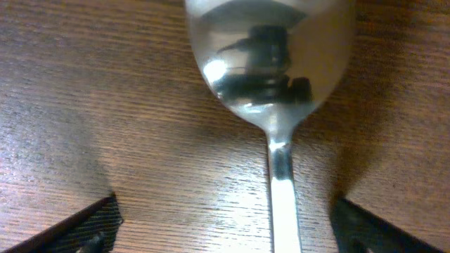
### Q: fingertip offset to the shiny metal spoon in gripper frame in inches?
0.5 inches right, 2.6 inches up and 0.3 inches back.

